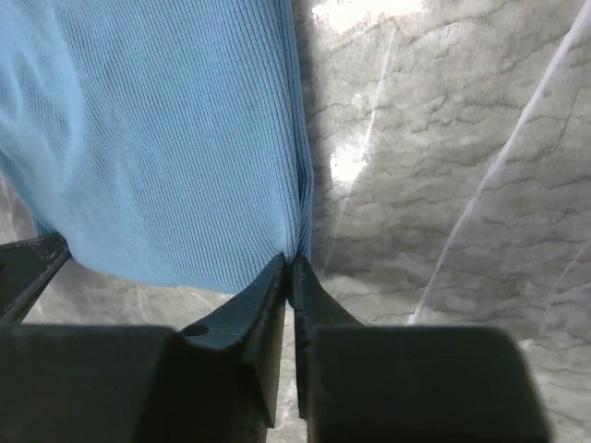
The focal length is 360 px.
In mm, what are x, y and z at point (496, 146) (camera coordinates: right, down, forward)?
(57, -22, 106)

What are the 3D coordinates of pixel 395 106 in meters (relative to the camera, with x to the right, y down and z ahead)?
(0.029, -0.036, 0.114)

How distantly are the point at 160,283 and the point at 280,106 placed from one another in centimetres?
12.1

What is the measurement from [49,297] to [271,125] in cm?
28.6

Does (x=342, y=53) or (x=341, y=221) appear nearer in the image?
(x=342, y=53)

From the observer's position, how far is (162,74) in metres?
0.14

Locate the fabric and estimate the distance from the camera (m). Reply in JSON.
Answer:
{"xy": [158, 138], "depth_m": 0.153}

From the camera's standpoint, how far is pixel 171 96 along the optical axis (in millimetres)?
143

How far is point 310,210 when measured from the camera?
5.59 inches

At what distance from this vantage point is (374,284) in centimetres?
14.6

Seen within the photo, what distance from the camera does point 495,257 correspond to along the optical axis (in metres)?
0.12

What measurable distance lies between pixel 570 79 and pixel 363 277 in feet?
0.30

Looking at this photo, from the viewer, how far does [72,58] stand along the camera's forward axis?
150 millimetres

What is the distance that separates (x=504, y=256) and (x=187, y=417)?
0.11 meters

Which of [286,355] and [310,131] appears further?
[286,355]

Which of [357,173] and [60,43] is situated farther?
[60,43]

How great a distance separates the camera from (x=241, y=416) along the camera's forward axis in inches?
2.65

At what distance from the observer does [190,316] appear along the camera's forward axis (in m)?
0.22
